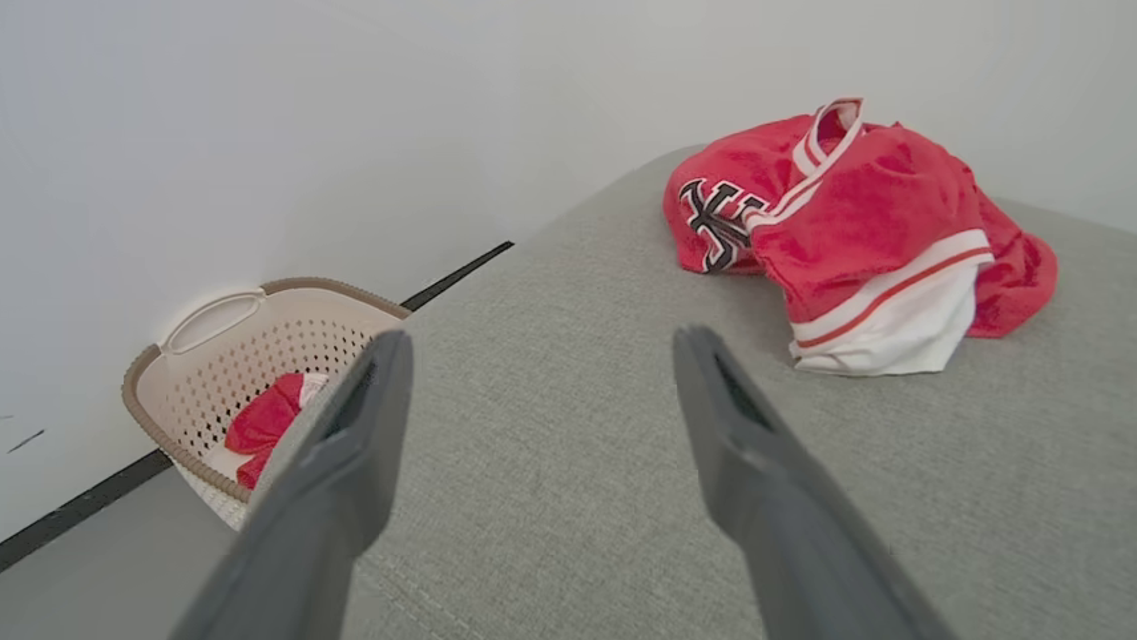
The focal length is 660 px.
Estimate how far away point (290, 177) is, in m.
0.78
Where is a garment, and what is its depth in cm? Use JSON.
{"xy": [854, 233], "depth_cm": 30.5}
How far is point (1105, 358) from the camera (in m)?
0.31
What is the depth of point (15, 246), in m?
0.60
